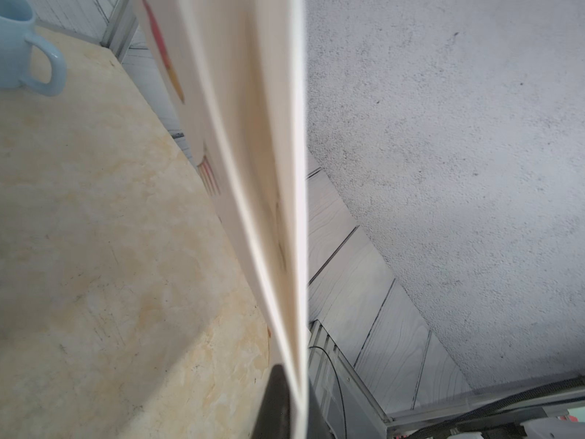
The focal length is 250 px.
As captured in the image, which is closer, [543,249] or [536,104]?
[536,104]

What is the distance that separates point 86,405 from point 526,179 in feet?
1.99

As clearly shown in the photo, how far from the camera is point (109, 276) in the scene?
0.913ft

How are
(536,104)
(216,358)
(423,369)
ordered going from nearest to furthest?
1. (216,358)
2. (536,104)
3. (423,369)

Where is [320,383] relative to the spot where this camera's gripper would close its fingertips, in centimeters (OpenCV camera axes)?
(5.7, 24.2, 37.2)

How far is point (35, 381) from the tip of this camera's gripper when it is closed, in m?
0.25

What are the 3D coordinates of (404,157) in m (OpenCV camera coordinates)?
(0.187, -0.095, 0.429)

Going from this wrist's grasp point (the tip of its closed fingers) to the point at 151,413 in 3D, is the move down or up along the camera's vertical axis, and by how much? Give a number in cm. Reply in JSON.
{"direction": "down", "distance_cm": 13.6}

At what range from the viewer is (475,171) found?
404 millimetres

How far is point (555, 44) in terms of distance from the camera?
33.9 centimetres

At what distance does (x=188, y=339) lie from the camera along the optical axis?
31.2 cm

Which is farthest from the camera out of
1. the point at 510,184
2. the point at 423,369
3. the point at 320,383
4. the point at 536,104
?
the point at 423,369

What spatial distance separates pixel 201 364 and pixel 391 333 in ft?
1.33

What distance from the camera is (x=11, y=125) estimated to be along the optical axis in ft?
0.92

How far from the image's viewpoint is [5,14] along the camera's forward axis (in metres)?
0.27

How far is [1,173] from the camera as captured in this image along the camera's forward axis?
24.9cm

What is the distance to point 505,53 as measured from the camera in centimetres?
35.6

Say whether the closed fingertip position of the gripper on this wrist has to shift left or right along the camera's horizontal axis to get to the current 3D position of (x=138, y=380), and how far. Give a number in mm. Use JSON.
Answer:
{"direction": "left", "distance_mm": 162}

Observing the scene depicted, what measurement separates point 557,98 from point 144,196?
1.944ft

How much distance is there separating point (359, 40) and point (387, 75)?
0.224 ft

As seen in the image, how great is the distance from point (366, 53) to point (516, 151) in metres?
0.26

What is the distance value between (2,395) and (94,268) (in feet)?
0.40

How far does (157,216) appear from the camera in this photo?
0.37 meters

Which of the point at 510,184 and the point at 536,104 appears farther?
the point at 510,184

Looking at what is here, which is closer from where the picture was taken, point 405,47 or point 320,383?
point 405,47

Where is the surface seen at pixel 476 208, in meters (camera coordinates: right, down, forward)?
(0.300, -0.015, 0.420)

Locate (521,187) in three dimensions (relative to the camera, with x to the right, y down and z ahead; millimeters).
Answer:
(346, -44, 392)
